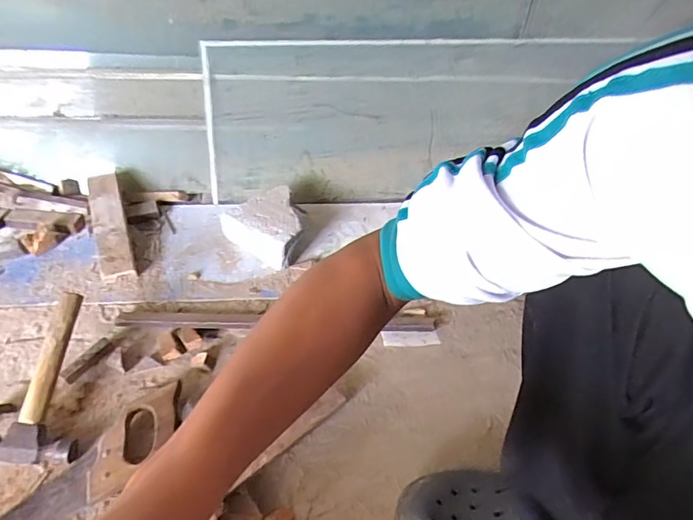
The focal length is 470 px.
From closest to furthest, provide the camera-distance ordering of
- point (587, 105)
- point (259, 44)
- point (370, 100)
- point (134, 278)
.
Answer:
point (587, 105), point (134, 278), point (259, 44), point (370, 100)

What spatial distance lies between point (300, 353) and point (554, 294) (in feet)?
0.528

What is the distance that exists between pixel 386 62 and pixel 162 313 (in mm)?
618

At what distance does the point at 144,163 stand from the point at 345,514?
27.21 inches

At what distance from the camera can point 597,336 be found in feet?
0.879

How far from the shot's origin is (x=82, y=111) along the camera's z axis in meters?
0.867

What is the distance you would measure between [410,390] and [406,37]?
2.193 ft

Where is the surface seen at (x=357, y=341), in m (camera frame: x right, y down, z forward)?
(0.008, 0.062, 0.357)

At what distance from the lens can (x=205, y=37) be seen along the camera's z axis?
840mm

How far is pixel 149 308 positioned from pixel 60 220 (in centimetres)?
24.8

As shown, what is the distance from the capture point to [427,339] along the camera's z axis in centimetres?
74.2

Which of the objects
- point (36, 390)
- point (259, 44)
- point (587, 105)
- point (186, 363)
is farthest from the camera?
point (259, 44)

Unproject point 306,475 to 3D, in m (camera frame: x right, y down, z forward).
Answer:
(-0.051, 0.277, 0.603)

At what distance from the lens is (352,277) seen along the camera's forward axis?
1.133ft

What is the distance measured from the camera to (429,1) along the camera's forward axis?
92.6cm

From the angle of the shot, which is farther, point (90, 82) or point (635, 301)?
point (90, 82)

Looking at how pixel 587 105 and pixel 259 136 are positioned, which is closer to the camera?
pixel 587 105

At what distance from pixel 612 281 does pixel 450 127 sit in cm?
78.7

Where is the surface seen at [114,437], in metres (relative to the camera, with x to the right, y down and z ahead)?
(-0.294, 0.225, 0.595)

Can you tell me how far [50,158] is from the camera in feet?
2.823

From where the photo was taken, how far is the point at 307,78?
0.891 metres

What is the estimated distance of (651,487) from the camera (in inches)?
12.53

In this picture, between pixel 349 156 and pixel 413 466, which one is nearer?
pixel 413 466
